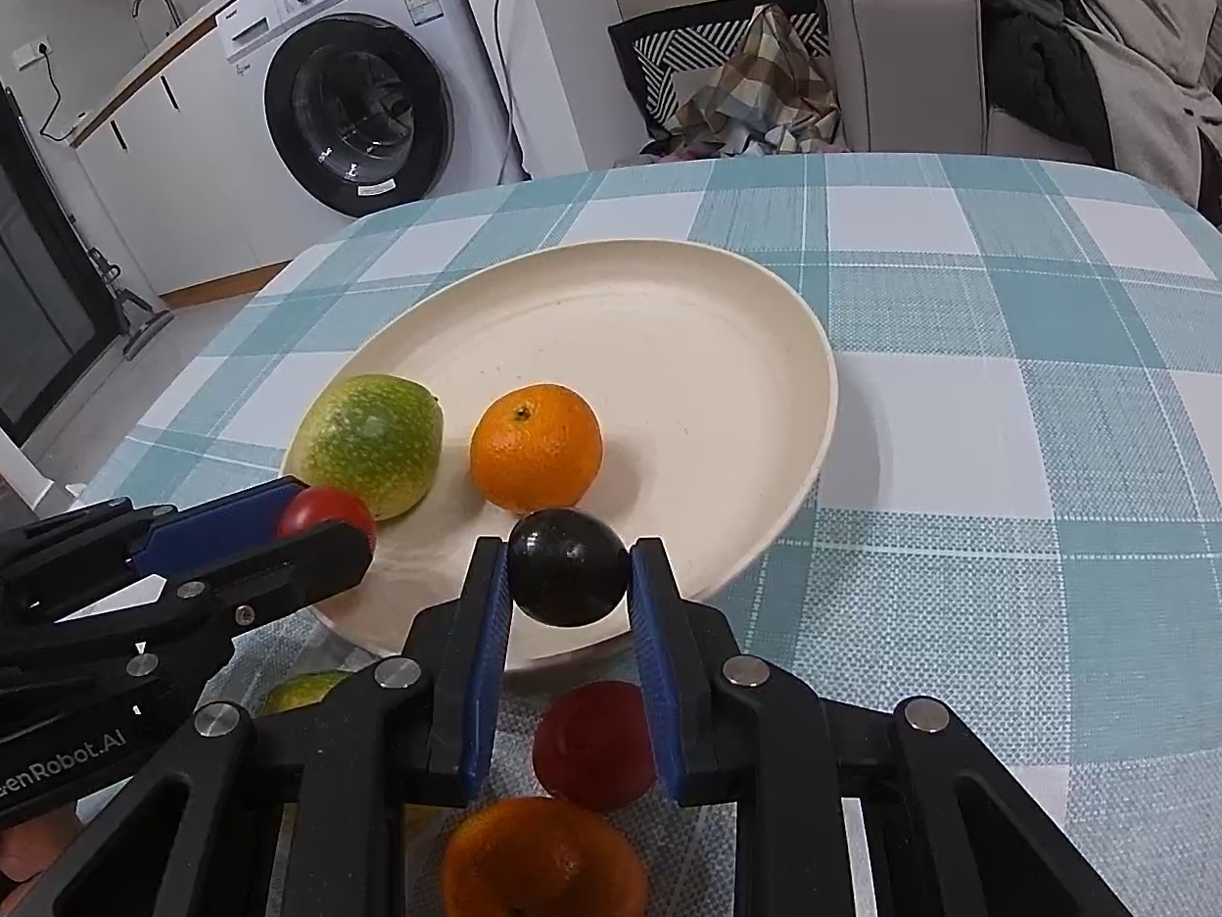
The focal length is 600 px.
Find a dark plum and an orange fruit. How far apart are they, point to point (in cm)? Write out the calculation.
Dark plum: pixel (567, 567), depth ≈ 11.4 cm
Orange fruit: pixel (543, 883), depth ≈ 8.3 cm
Offset across the image ≈ 5.4 cm
Depth offset = 11.4 - 8.3 = 3.1 cm
Straight-line distance = √(offset across the image² + depth offset²) = √(5.4² + 3.1²) = 6.2 cm
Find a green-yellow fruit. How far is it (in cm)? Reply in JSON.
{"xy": [368, 445], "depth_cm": 17.7}
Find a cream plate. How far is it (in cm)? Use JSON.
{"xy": [694, 344], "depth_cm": 22.6}
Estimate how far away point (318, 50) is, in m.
0.989
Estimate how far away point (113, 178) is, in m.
1.578
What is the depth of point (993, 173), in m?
0.273
